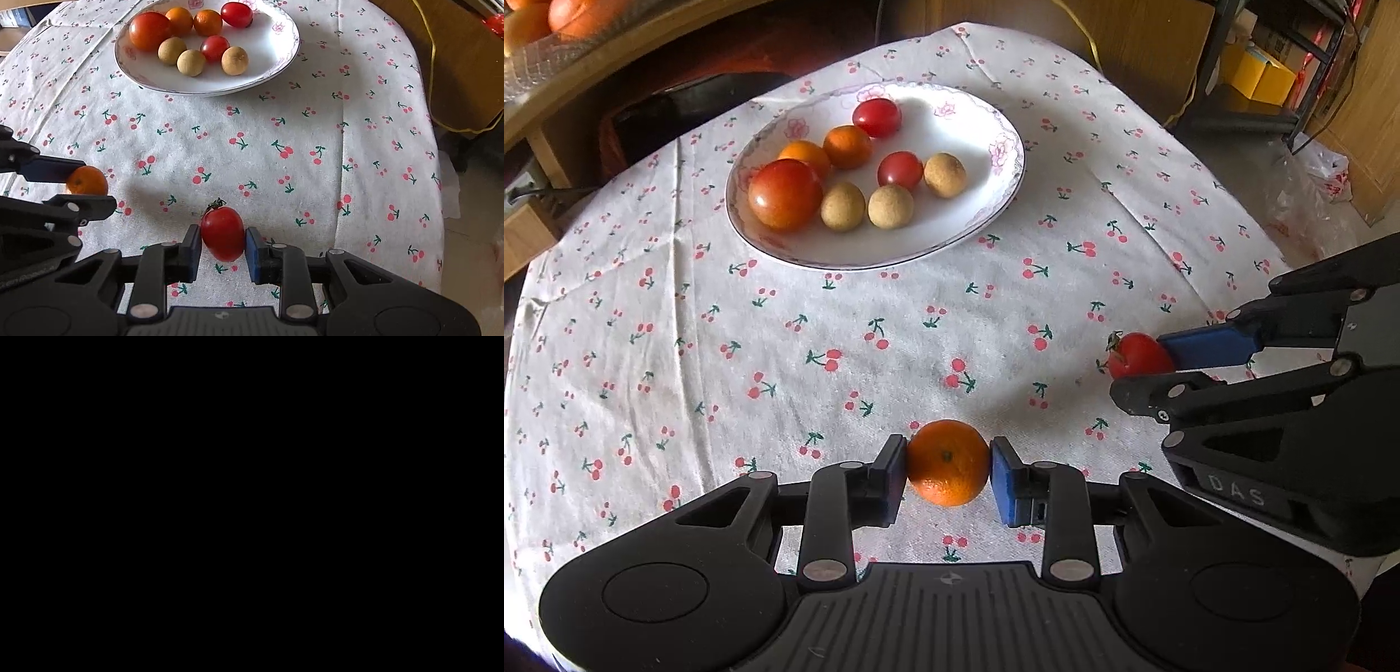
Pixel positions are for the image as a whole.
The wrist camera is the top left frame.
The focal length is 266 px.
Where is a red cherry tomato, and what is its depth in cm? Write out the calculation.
Location: (223, 229)
Endpoints: (206, 209), (241, 254)
Size in pixels = sqrt((241 - 206)^2 + (254 - 209)^2) = 57 px
Actual size: about 3.3 cm
Depth = focal length * actual size / size in pixels = 266 * 3.3 / 57 = 15.4 cm
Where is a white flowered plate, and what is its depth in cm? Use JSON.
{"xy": [276, 45], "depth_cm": 24.7}
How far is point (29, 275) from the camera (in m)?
0.074
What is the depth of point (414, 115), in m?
0.223
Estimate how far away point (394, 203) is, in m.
0.185
